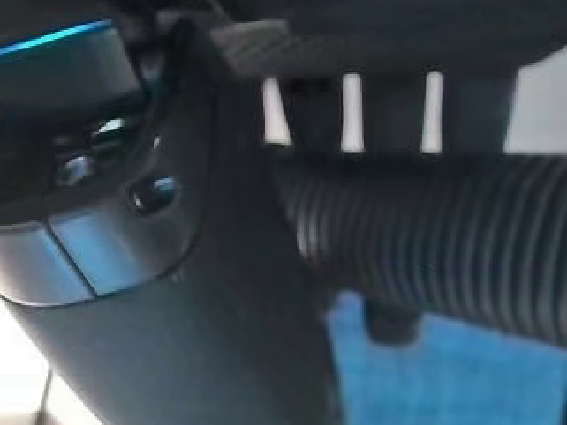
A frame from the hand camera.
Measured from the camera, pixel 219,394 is 7 centimeters away.
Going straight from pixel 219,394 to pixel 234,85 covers 4 centimeters.
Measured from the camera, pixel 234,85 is 7 centimeters away.
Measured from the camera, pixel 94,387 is 7 centimeters away.
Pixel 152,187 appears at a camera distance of 6 centimeters.
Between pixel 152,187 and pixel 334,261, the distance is 5 centimeters.
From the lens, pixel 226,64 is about 8 centimeters away.
